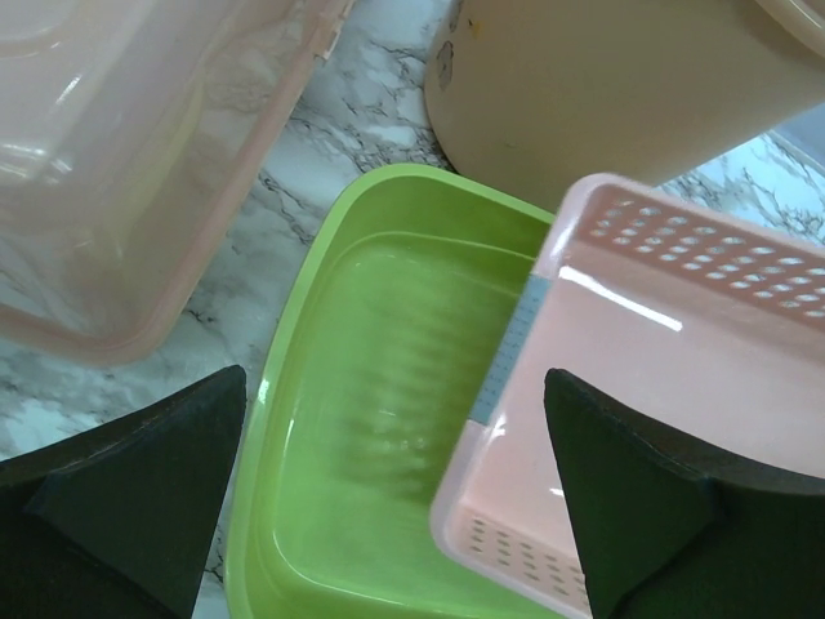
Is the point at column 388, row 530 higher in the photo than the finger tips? no
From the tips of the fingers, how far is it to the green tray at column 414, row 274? 0.225 m
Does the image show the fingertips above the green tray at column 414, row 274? no
